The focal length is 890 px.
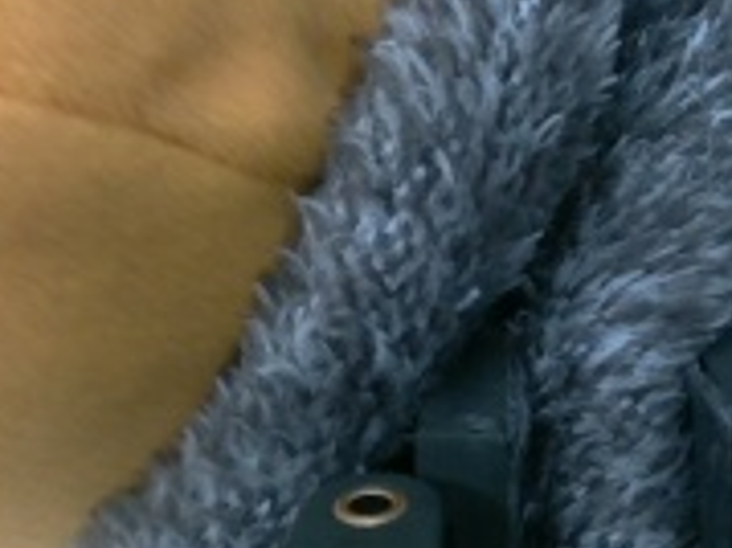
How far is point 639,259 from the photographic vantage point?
84mm

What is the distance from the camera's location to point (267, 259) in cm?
8.9

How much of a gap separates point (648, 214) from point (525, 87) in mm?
18

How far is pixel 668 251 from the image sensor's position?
8.4 centimetres

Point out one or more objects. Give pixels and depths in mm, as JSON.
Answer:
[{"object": "grey fringe", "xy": [668, 79], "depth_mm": 86}]

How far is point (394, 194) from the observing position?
0.082 meters

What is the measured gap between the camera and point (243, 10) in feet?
0.314

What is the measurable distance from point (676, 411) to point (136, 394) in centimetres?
5.2

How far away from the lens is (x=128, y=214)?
93mm

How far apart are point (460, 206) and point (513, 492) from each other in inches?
1.03

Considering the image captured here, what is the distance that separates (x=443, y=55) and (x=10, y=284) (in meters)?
0.046

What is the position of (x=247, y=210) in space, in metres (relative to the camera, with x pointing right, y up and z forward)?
(-0.010, 0.006, 0.085)

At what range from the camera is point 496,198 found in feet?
0.270

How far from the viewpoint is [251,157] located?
8.6 centimetres

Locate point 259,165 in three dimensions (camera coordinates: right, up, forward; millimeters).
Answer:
(-9, 10, 84)
